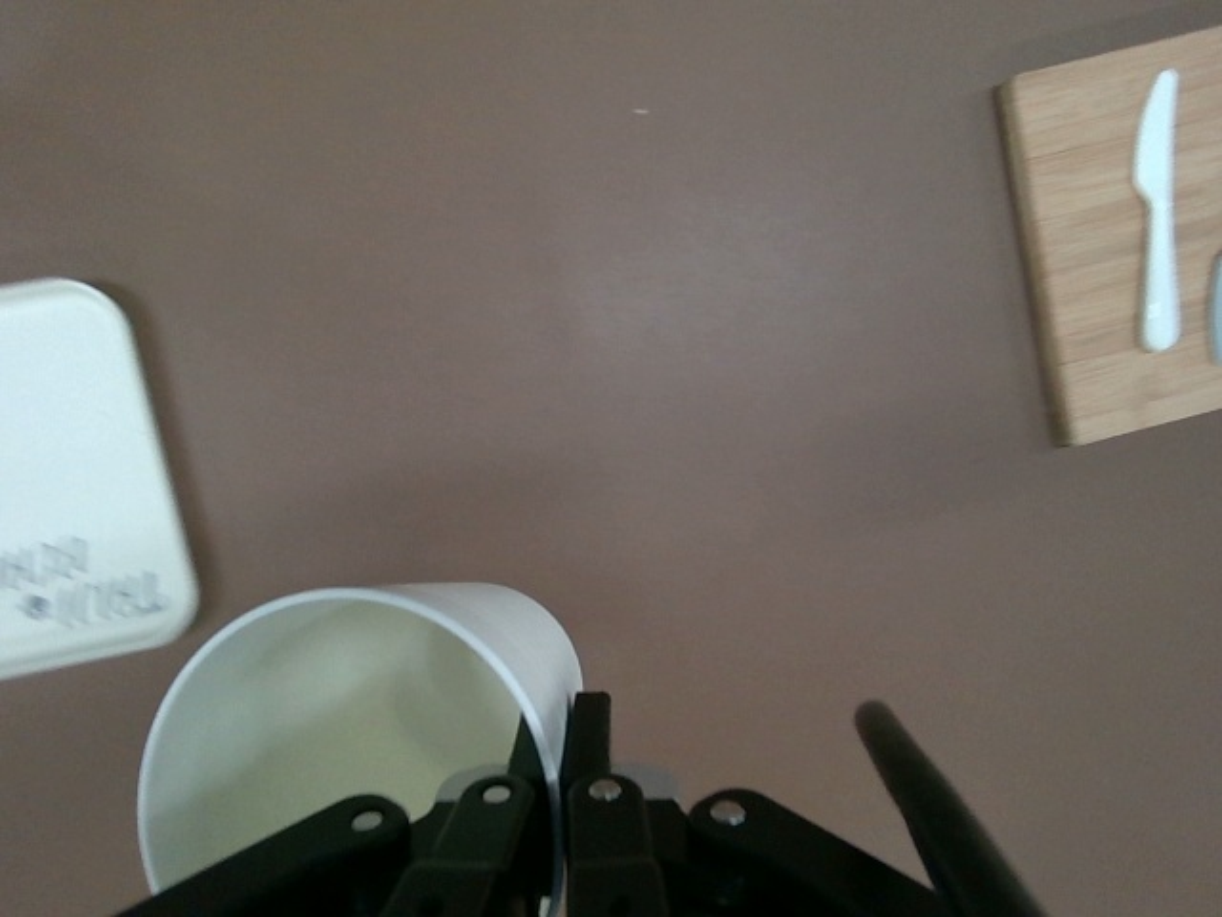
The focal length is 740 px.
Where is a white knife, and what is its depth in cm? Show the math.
Position in the image: (1156, 211)
Endpoints: (1155, 77), (1157, 352)
Span in the image = sqrt((1157 - 1155)**2 + (352 - 77)**2) = 275 px
Physical span ~ 17.1 cm
Depth = focal length * physical span / span in the image = 740 * 17.1 / 275 = 46.0 cm
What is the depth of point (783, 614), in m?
0.490
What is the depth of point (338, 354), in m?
0.447
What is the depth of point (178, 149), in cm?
42.7
